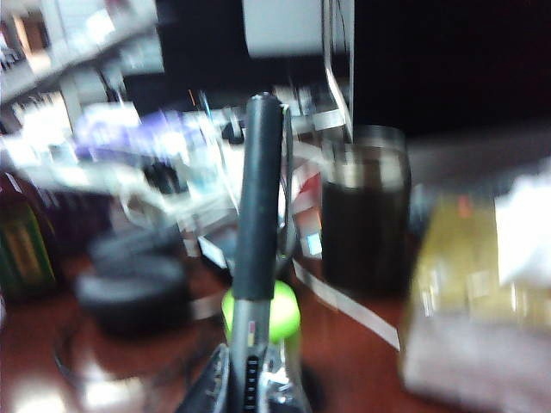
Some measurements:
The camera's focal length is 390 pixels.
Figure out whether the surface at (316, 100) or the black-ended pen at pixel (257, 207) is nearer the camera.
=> the black-ended pen at pixel (257, 207)
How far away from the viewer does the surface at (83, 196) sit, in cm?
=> approximately 49.9 centimeters
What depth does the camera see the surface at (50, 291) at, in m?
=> approximately 0.428 meters
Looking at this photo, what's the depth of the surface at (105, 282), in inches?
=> approximately 14.2 inches
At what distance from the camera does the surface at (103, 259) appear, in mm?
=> approximately 407 millimeters
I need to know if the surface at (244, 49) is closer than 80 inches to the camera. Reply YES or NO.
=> YES
